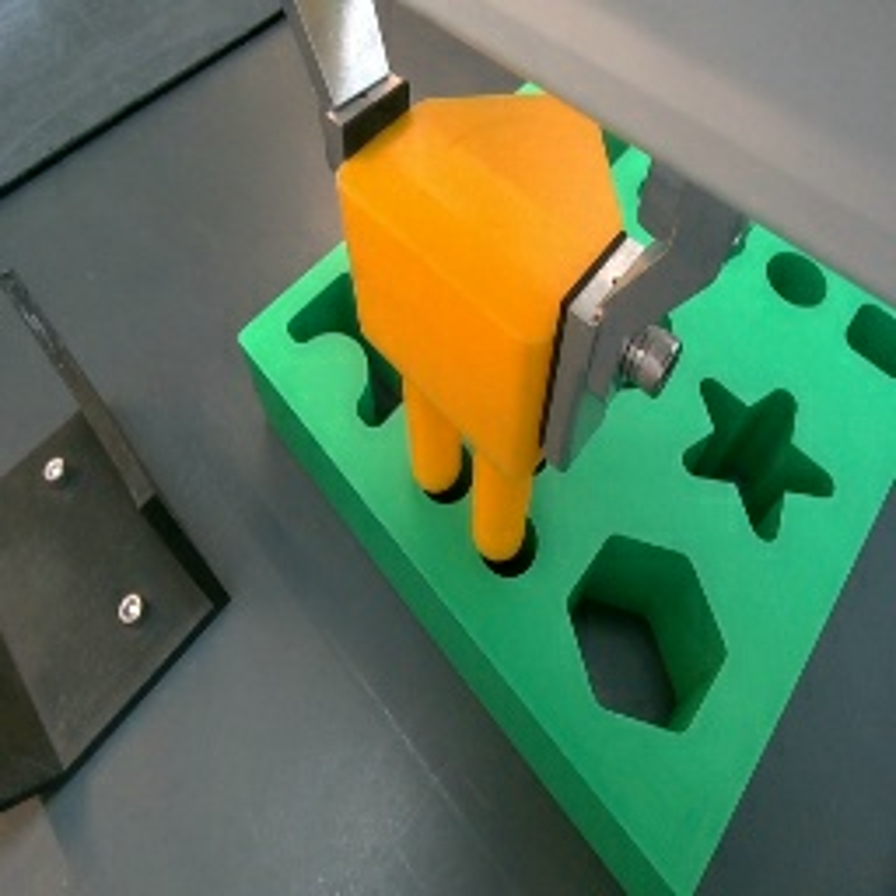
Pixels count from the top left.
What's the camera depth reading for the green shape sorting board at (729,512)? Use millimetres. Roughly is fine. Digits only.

204

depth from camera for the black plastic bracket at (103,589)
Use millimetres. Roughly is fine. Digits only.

242

